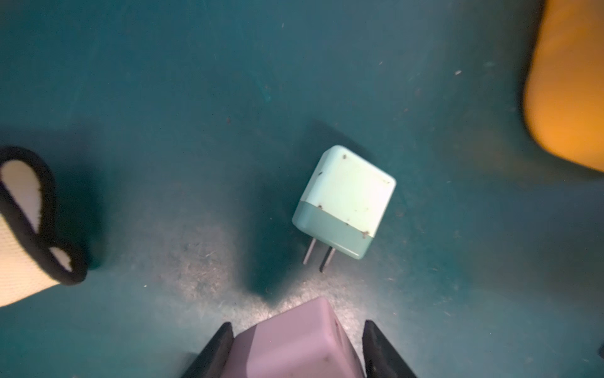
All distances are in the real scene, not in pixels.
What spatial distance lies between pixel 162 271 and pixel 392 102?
0.166 metres

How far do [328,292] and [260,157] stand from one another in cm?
9.0

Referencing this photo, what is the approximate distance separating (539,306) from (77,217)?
31.6 cm

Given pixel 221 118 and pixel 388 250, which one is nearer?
pixel 221 118

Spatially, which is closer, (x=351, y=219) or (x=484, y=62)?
(x=351, y=219)

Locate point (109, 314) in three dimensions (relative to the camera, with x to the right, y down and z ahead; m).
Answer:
(-0.109, 0.062, 0.121)

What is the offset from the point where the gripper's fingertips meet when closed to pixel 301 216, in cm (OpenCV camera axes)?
(0.1, -4.2, 1.1)

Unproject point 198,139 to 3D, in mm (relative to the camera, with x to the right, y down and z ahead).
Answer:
(-56, -31, 117)

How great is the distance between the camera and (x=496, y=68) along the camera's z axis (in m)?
0.136

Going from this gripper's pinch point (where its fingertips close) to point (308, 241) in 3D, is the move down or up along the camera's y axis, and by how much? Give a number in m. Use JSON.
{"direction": "up", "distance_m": 0.026}

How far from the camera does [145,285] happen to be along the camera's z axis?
0.122 metres

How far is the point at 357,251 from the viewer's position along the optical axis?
11.0 cm

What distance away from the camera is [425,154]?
0.137 meters

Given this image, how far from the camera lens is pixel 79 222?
11.4 centimetres

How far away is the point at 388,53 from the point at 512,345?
221 mm

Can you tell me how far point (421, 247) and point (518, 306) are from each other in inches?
3.79

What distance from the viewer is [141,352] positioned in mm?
125

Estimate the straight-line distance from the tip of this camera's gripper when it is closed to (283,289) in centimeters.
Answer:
3.9

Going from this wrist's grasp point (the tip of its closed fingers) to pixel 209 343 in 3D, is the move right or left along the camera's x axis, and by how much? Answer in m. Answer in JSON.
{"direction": "left", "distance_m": 0.033}

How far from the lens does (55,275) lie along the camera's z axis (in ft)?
0.314

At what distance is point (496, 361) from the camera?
162mm

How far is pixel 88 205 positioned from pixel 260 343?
0.382ft

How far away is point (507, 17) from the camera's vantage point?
13.3 centimetres

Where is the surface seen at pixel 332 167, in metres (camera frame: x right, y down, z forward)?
(0.017, -0.014, 0.106)
